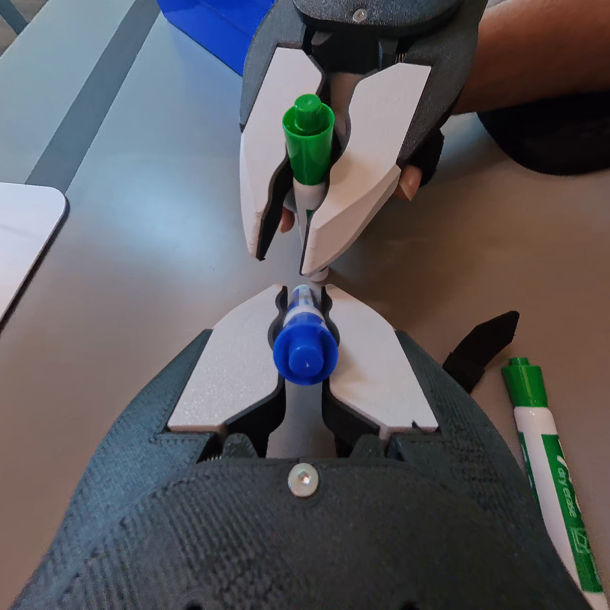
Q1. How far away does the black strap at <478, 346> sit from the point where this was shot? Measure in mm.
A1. 154

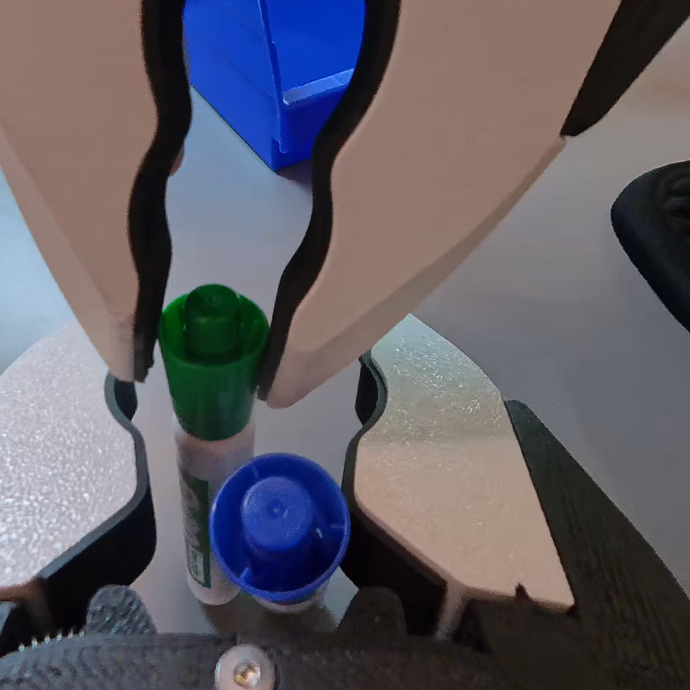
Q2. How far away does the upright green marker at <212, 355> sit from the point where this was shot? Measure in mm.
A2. 80

